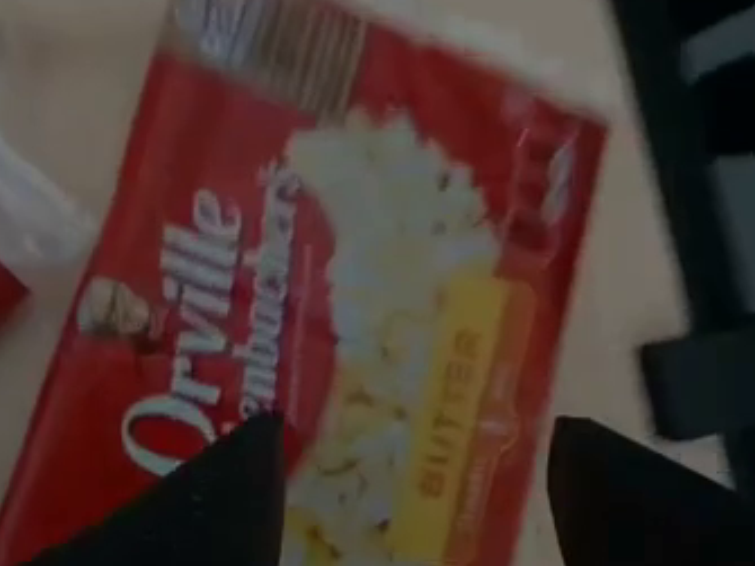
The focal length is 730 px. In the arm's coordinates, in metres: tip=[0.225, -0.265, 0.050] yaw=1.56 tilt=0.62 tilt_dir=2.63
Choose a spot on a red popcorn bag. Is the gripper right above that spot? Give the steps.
Red popcorn bag: at (334, 264)
Spot straight below the gripper: (352, 454)
Error right in the image ≈ -0.004 m
Error up in the image ≈ 0.038 m
Image right, in the arm's axes = (cos(yaw), sin(yaw)) = (cos(1.56), sin(1.56)) = (0.011, 1.000)
Image up, in the arm's axes = (-sin(yaw), cos(yaw)) = (-1.000, 0.011)
Move = error right × image right + error up × image up = -0.004 × (0.011, 1.000) + 0.038 × (-1.000, 0.011) = (-0.038, -0.004) m
Goal = tip + move = (0.225, -0.265) + (-0.038, -0.004) = (0.187, -0.269) m
Distance to move = √((-0.038)² + (-0.004)²) = 0.038 m
Lined up (within 0.02 m)? 0.038 ≥ 0.02, so no
